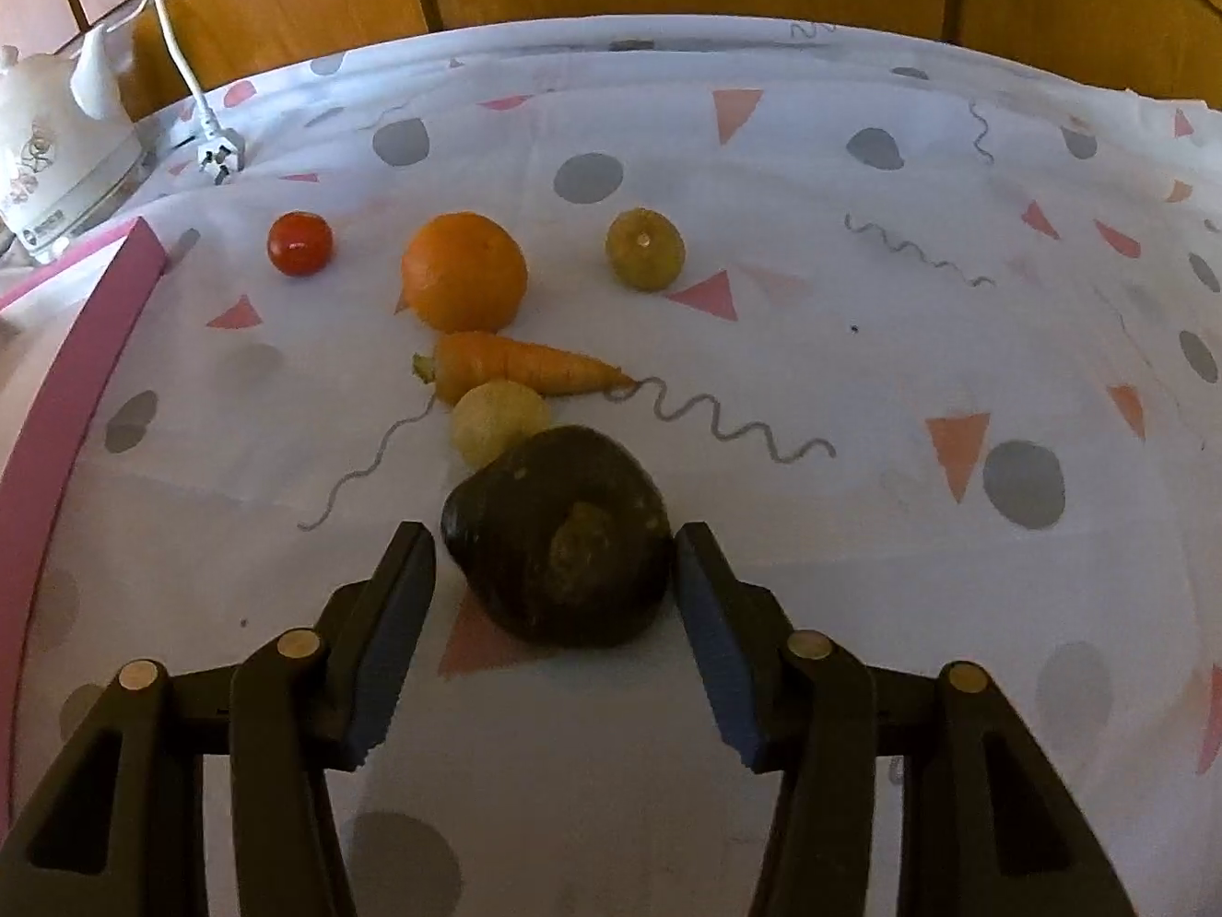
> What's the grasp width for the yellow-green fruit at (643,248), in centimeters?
About 2.7 centimeters across.
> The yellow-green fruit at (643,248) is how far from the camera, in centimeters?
Roughly 17.6 centimeters from the viewpoint.
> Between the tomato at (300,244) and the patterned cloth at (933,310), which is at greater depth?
The tomato is farther.
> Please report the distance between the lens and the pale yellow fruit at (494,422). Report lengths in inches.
The depth is 5.4 inches.
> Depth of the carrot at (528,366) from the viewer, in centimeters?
The depth is 15.6 centimeters.
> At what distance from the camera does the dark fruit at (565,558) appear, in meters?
That's 0.104 meters.
